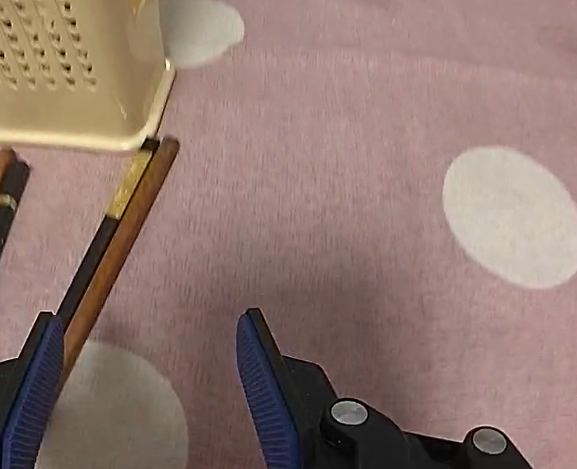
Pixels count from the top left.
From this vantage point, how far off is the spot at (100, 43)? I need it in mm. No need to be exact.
Roughly 147 millimetres.
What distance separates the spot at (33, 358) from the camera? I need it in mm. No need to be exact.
Roughly 90 millimetres.
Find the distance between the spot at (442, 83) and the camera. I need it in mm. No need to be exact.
Roughly 228 millimetres.
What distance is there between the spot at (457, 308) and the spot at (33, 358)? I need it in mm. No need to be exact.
Roughly 138 millimetres.
